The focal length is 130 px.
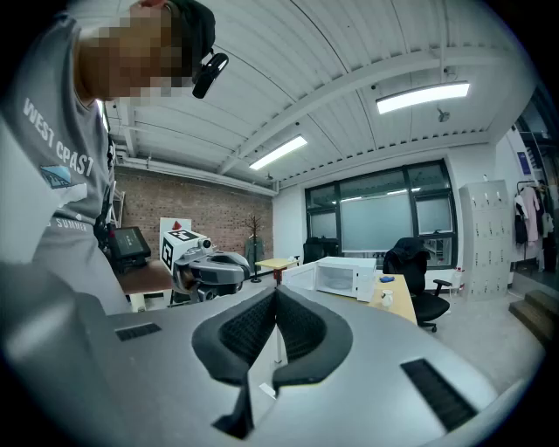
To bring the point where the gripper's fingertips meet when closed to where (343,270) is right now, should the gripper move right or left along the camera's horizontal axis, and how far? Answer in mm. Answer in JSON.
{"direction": "right", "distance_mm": 598}

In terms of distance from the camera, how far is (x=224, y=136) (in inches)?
77.86

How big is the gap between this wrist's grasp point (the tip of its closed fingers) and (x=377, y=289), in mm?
1258

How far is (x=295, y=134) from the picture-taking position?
201.2 cm

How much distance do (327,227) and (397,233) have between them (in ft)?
5.696

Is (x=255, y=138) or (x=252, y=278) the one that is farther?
(x=252, y=278)

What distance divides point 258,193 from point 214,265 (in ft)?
13.263

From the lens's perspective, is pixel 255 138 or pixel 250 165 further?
pixel 250 165

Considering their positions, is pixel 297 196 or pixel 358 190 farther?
pixel 297 196

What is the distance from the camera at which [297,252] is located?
3751 millimetres

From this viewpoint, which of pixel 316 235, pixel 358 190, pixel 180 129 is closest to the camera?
pixel 180 129

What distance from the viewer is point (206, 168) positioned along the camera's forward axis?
2.982 meters

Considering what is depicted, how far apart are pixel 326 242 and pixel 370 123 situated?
112.05 inches

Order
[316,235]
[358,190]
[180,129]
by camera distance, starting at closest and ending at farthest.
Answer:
1. [180,129]
2. [358,190]
3. [316,235]

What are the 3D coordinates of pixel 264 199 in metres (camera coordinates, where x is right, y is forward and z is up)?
(-0.441, 4.245, 0.719)

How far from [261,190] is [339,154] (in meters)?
2.252

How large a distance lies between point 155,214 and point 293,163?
10.712ft

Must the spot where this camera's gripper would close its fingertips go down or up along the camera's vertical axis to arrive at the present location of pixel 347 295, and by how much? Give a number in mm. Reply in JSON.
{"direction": "down", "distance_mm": 511}

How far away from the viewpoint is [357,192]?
3027 millimetres

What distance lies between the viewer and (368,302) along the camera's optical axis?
2.381ft

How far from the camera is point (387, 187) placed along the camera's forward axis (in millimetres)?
2527

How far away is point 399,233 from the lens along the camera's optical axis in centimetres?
229.7

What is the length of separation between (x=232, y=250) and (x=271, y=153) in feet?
8.239

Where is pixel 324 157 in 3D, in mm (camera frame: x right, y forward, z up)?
(1061, 2746, 1458)

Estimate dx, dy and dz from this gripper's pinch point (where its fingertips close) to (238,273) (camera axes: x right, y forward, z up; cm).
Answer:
(-5.3, 8.1, -2.6)

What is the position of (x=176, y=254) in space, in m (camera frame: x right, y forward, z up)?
(-0.180, 0.199, -0.059)

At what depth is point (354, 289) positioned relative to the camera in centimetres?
82.0
